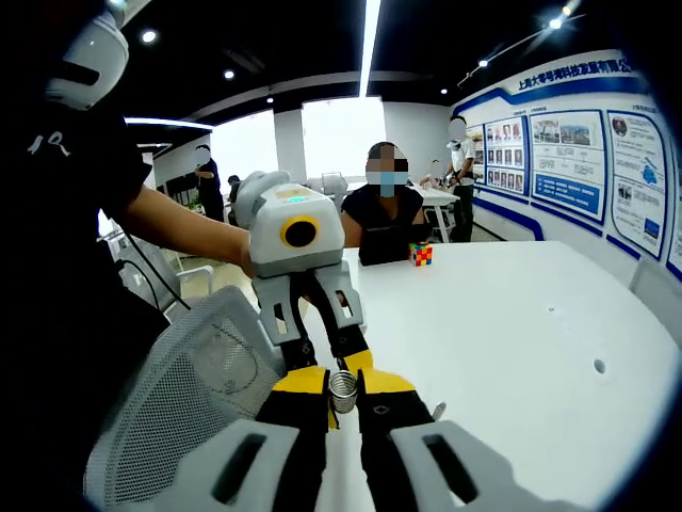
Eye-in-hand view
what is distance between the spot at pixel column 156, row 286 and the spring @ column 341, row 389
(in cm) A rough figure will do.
approx 147 cm

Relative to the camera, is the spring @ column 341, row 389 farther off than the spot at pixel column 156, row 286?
No.

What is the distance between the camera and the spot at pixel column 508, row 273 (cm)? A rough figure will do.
That's 55 cm.

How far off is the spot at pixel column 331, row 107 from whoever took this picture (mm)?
Estimated at 3839 mm.

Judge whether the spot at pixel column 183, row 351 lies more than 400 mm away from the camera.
No.

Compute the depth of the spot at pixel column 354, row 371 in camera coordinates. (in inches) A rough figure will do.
5 in from the camera.

